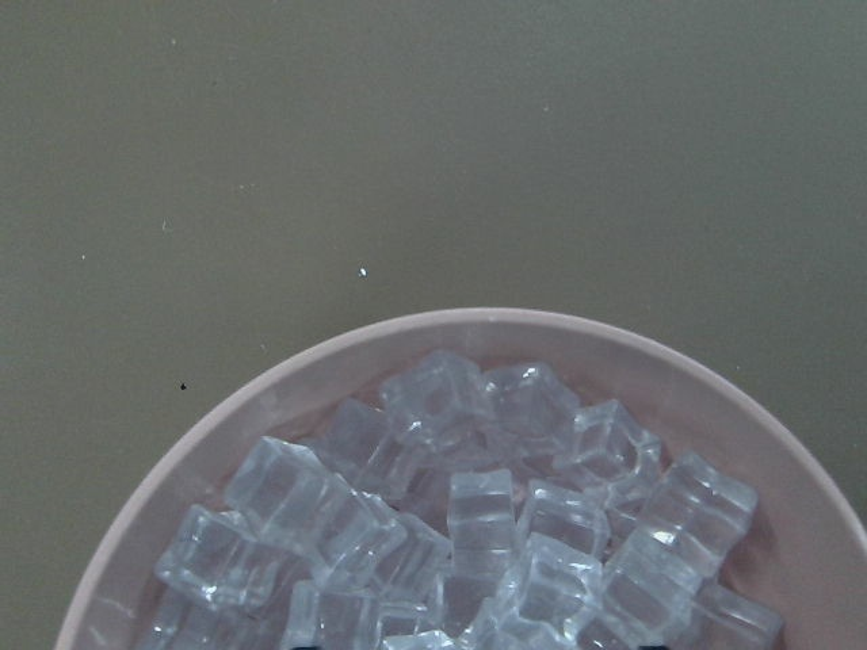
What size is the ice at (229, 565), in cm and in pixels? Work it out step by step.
Real span: about 3.1 cm
Opposite edges: (176, 533), (271, 590)
Apparent span = sqrt((271 - 176)^2 + (590 - 533)^2) = 111 px
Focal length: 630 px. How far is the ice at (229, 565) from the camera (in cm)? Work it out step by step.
Distance from the camera = focal length * real span / apparent span = 630 * 3.1 / 111 = 17.6 cm
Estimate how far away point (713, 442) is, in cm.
17.6
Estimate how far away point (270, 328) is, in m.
0.248
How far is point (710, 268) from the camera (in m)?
0.260
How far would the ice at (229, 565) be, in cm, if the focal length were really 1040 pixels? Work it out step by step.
Distance from the camera = focal length * real span / apparent span = 1040 * 3.1 / 111 = 29.0 cm
